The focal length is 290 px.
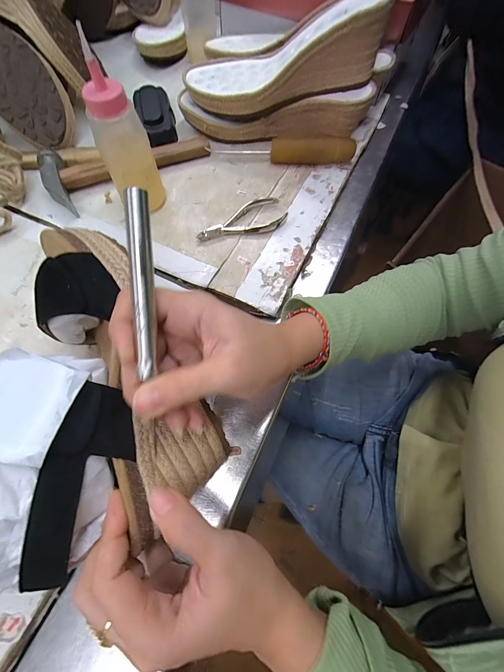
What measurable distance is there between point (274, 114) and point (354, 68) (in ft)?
0.311

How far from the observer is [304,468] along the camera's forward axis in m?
0.366

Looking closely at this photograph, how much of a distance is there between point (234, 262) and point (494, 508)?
282mm

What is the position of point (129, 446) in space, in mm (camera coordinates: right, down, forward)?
(-74, 67, 176)

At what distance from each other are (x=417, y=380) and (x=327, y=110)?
346mm

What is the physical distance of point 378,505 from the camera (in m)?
0.325

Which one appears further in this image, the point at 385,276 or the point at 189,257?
the point at 189,257

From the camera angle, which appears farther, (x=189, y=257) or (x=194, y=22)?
(x=194, y=22)

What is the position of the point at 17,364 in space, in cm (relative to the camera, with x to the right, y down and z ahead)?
(-12.8, 1.5, 15.9)

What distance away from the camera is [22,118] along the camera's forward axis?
0.347 m

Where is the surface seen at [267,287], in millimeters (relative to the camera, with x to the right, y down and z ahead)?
(15, -50, 295)

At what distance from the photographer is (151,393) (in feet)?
0.518

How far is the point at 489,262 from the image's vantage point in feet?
0.746

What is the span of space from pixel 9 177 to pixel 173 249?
0.230 metres

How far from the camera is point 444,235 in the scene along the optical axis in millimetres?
836

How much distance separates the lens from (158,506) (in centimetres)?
16.5

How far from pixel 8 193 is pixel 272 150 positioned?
304 millimetres

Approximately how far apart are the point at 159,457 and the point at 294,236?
257 mm

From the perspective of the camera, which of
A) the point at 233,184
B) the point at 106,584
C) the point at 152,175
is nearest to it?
the point at 106,584

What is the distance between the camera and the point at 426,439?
0.956ft

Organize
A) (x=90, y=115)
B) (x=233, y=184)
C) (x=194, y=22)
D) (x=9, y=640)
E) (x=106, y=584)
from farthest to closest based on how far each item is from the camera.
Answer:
1. (x=194, y=22)
2. (x=233, y=184)
3. (x=90, y=115)
4. (x=9, y=640)
5. (x=106, y=584)

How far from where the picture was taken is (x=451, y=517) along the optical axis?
0.866 feet

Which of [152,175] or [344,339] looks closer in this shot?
[344,339]
